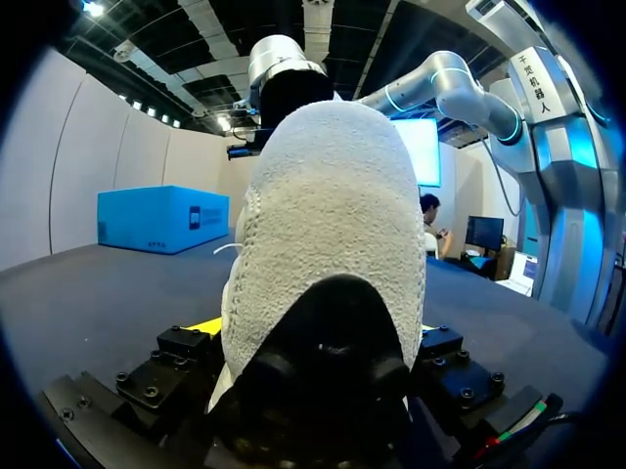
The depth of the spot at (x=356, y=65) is 3.34 meters.
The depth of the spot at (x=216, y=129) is 4.76 meters.
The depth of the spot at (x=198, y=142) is 2.19 meters.
